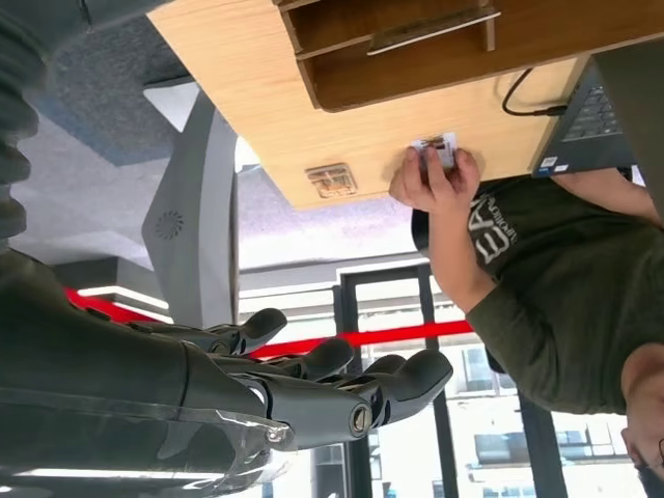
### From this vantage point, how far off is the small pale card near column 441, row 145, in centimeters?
56.6 centimeters

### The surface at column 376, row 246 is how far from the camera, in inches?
125.2 inches

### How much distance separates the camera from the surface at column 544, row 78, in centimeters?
44.9 centimeters

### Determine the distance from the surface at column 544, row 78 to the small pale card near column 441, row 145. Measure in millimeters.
144 millimeters

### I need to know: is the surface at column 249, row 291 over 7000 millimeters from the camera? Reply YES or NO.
NO

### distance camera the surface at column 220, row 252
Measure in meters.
1.406 meters

